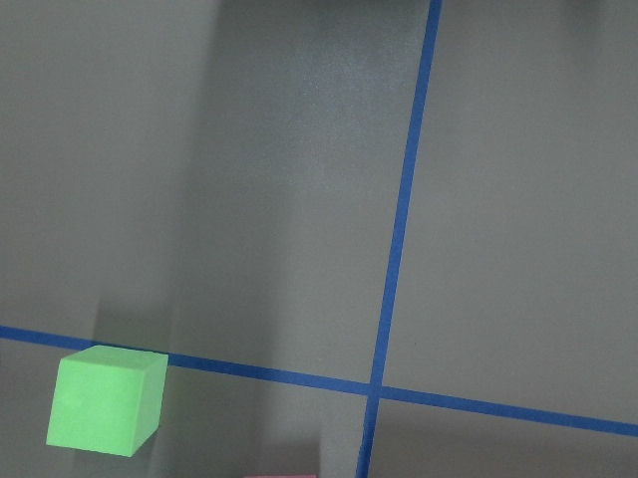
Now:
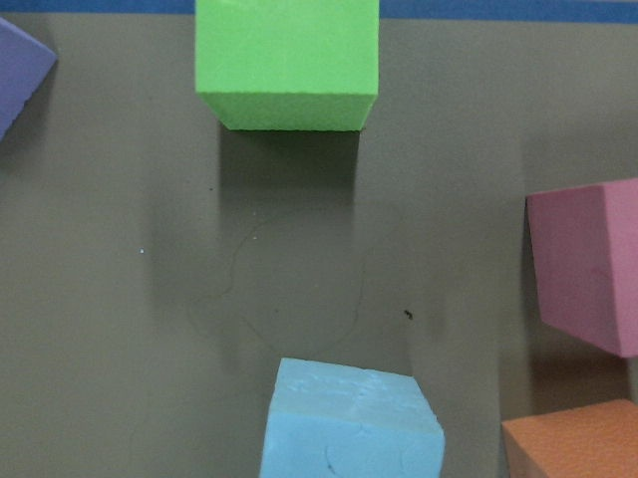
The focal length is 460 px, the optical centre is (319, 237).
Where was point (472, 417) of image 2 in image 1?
out of view
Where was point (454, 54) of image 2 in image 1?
[215, 394]
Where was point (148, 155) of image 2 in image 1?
[40, 425]
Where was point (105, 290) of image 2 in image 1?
out of view
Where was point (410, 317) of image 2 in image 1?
out of view
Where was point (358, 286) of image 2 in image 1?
out of view
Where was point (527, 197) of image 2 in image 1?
out of view
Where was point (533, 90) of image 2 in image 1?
[255, 419]
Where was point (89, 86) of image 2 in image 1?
[15, 382]
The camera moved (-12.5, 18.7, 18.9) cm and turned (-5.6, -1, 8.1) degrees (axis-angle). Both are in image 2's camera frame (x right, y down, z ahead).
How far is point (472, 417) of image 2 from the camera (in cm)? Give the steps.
Match in image 1: out of view, so can't triangulate
Estimated depth ~ 21.5 cm
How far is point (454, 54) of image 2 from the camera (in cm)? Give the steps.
Match in image 1: (215, 394)
Lens distortion: small
Corrected for the turn = (215, 394) rotated by (5.6, 1, -8.1) degrees = (246, 357)
Parallax in y = 357 - 54 = 303 px
Pixels from centre = 357 - 237 = 120 px
Depth = (focal length * move down - pixels from centre * move ahead) / parallax = (460 * 18.7 - 120 * 18.9) / 303 = (8602 - 2268) / 303 = 6334 / 303 = 20.9 cm
